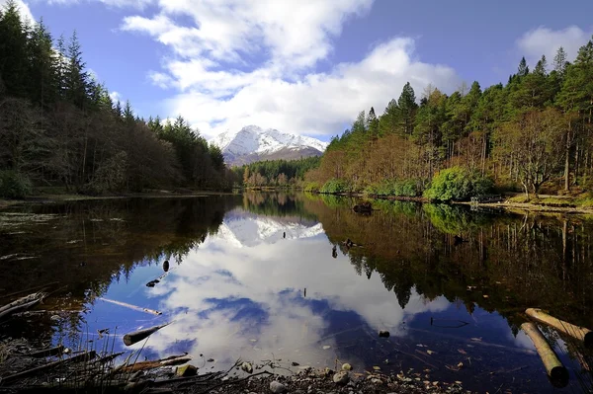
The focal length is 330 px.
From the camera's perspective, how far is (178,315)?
359 inches

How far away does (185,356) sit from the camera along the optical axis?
266 inches

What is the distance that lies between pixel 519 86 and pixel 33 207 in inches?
3093

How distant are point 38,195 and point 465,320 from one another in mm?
51043

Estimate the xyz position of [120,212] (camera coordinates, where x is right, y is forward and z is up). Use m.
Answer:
(-17.66, 33.06, -1.58)

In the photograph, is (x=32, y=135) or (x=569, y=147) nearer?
(x=32, y=135)

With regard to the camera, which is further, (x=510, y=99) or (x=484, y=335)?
(x=510, y=99)

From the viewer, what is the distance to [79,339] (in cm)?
716

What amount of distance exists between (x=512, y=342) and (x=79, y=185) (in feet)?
191

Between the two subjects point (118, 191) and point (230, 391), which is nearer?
point (230, 391)

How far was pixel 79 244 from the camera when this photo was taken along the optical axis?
17062 mm

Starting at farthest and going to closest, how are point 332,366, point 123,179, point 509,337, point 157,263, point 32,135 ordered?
point 123,179 → point 32,135 → point 157,263 → point 509,337 → point 332,366

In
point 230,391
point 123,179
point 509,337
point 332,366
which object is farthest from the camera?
point 123,179

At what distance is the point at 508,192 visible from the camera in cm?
5634

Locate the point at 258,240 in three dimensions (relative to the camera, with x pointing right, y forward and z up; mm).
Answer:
(-2681, 23266, -3064)

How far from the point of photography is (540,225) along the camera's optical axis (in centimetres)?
2741

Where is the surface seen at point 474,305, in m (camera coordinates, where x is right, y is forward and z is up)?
(5.48, 10.15, -3.34)

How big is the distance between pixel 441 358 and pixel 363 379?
2026 mm

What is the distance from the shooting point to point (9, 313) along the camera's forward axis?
791 centimetres

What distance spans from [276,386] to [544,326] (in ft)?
24.0

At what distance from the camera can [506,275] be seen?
13336mm

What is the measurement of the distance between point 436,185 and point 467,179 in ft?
18.5

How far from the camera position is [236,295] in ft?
36.9
